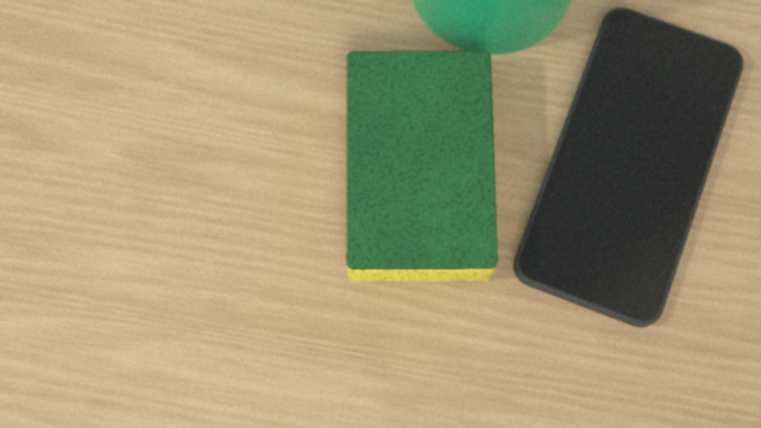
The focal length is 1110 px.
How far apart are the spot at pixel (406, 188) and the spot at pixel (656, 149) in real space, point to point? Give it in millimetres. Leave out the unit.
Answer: 131
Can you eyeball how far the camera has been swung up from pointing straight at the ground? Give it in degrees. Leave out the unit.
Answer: 15
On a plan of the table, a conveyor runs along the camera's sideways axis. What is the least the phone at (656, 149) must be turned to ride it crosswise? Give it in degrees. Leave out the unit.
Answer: 20
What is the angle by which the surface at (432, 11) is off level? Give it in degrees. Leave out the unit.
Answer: 88
